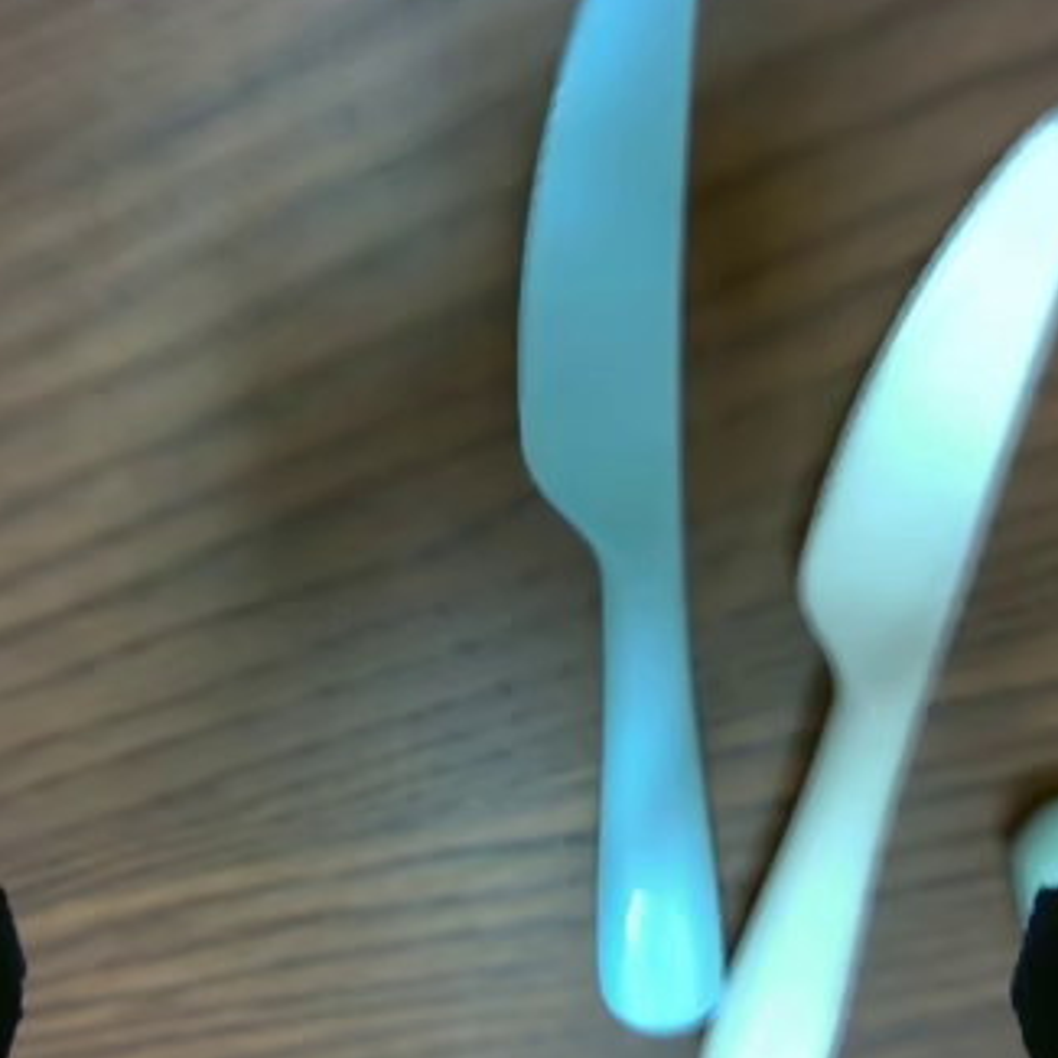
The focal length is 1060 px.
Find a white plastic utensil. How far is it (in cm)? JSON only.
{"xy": [919, 467], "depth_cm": 15.3}
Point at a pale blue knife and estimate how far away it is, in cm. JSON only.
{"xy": [600, 297], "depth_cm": 14.5}
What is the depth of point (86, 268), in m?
0.147
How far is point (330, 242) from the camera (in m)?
0.144
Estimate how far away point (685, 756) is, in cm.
17.4
